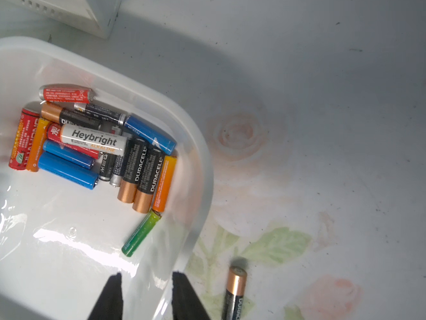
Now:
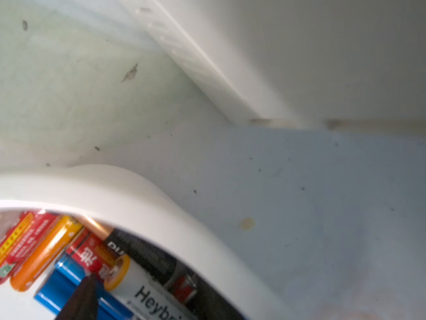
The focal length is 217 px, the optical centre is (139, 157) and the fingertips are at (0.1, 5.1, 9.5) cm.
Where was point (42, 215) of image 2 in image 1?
[26, 118]
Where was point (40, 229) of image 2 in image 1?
[27, 126]
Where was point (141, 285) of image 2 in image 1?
[74, 129]
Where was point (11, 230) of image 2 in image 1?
[16, 134]
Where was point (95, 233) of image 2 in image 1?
[54, 120]
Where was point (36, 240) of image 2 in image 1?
[28, 134]
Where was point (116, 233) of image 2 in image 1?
[62, 113]
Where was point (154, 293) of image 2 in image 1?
[82, 131]
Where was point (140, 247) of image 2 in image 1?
[76, 116]
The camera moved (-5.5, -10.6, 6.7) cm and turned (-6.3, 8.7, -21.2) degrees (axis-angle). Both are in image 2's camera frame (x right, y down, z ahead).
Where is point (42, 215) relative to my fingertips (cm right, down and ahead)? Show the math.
Same point in image 1: (26, 118)
Lens distortion: small
Corrected for the turn = (26, 118) rotated by (6.3, -8.7, 21.2) degrees = (6, 38)
Shift in y = 38 − 215 = -177 px
Pixels from centre = 38 − 157 = -119 px
Depth = (focal length × move down − pixels from centre × move ahead) / shift = (217 × (-10.6) − (-119) × 6.7) / (-177) = (-2300.2 − (-797.3)) / (-177) = -1502.9 / (-177) = 8.5 cm
Right of the camera ≈ -3.8 cm
Down from the camera ≈ 2.1 cm
Offset = (right, down, depth) − fingertips = (-3.8, 2.1, 8.5) − (0.1, 5.1, 9.5) = (-3.9, -3.0, -1.0) cm
Would the fingertips close on that exact spot? no
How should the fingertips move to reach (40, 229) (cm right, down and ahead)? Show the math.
Same point in image 1: (27, 126)
Lens distortion: small
Corrected for the turn = (27, 126) rotated by (6.3, -8.7, 21.2) degrees = (4, 47)
Shift in y = 47 − 229 = -182 px
Pixels from centre = 47 − 157 = -110 px
Depth = (focal length × move down − pixels from centre × move ahead) / shift = (217 × (-10.6) − (-110) × 6.7) / (-182) = (-2300.2 − (-737)) / (-182) = -1563.2 / (-182) = 8.6 cm
Right of the camera = (x − centre x) × depth / focal length = (40 − 139) × 8.6 / 217 = -3.9 cm
Down from the camera = (y − centre y) × depth / focal length = (229 − 157) × 8.6 / 217 = 2.9 cm
Offset = (right, down, depth) − fingertips = (-3.9, 2.9, 8.6) − (0.1, 5.1, 9.5) = (-4.0, -2.2, -0.9) cm
Would the fingertips close on that exact spot? no
